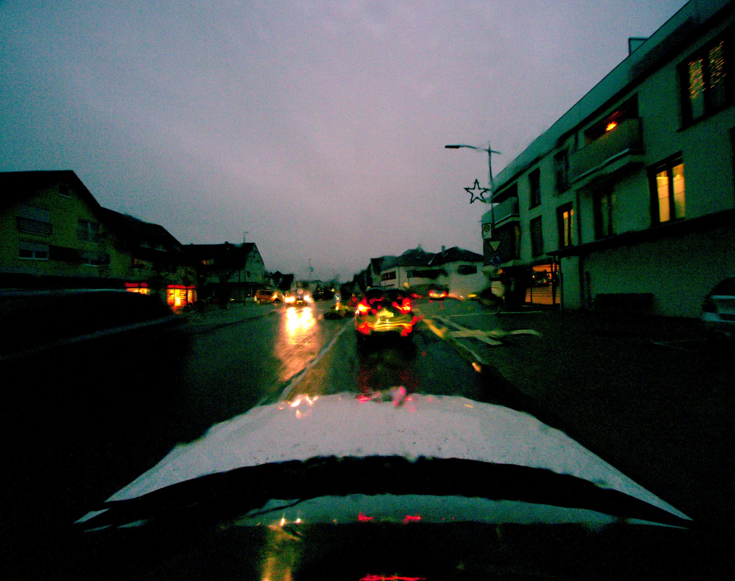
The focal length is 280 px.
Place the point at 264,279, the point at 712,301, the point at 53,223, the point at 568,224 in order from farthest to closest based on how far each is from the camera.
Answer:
the point at 264,279 → the point at 53,223 → the point at 568,224 → the point at 712,301

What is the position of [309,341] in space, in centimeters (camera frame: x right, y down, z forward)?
(-192, 159, 836)

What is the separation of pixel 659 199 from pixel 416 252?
55458 mm

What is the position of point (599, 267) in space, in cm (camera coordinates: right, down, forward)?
(1084, -100, 1311)

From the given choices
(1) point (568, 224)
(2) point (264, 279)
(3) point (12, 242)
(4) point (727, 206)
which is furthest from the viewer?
(2) point (264, 279)

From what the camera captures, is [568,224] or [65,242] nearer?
[568,224]

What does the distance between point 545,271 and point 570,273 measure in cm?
226

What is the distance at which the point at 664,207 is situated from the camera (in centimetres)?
1038

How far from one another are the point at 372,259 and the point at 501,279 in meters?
18.5

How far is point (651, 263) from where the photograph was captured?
10.8 metres

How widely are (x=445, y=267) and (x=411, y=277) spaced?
26.3 feet

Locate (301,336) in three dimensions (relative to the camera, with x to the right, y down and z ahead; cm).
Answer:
(-239, 159, 926)

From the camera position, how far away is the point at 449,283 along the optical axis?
53.7 meters

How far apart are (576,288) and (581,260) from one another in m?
1.48

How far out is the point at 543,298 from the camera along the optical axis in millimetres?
17323

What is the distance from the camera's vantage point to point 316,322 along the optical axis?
515 inches

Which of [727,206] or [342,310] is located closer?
[727,206]

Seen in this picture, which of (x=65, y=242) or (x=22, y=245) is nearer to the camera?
(x=22, y=245)

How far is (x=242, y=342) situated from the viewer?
26.6 ft

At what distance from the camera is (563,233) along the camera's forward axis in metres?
15.8

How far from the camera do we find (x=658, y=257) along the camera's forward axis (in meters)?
10.5

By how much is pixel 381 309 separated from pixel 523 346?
3637 mm

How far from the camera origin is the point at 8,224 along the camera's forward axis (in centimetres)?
2009
